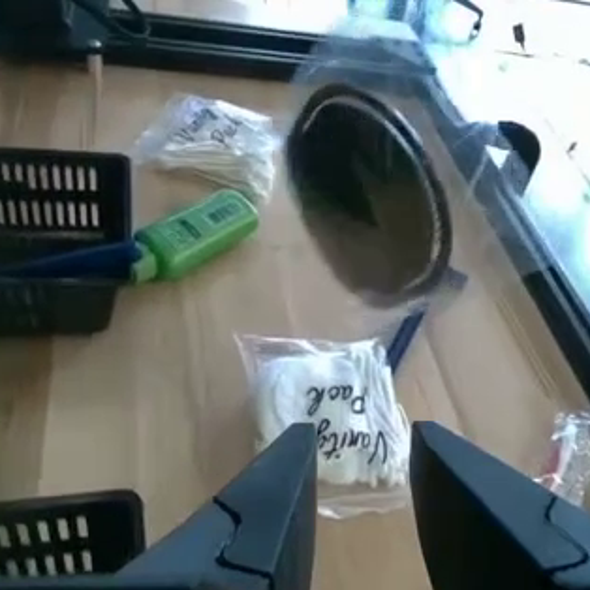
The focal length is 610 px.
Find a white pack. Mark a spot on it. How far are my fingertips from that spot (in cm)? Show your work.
Where the fingertips would meet: at (373, 440), depth ≈ 10.9 cm
White pack: at (331, 406), depth ≈ 30.8 cm
Forward = object depth - fingertip depth = 30.8 - 10.9 = 19.9 cm
Right of the fingertips ≈ -0.2 cm
Down from the fingertips ≈ 1.7 cm
Total distance = sqrt(forward^2 + right^2 + down^2) = sqrt(19.9^2 + (-0.2)^2 + 1.7^2) = 20.0 cm
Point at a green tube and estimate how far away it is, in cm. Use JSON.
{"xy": [194, 230], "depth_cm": 38.1}
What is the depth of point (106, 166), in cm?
36.3
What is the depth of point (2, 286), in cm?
29.1
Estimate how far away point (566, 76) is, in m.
3.010
